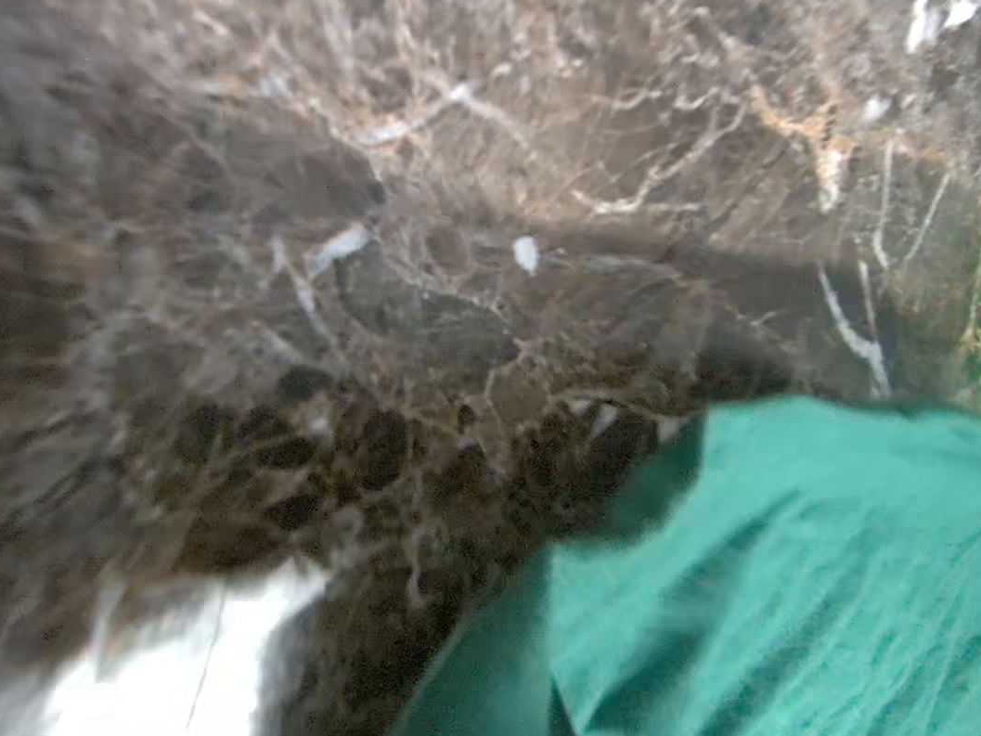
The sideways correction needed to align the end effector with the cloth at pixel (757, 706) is 0.081 metres to the right.
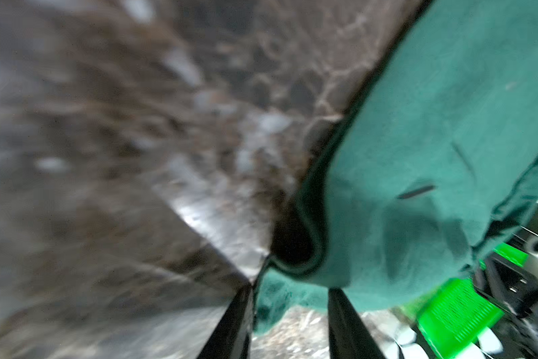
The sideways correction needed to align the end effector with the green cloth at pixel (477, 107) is 0.079 metres to the right.
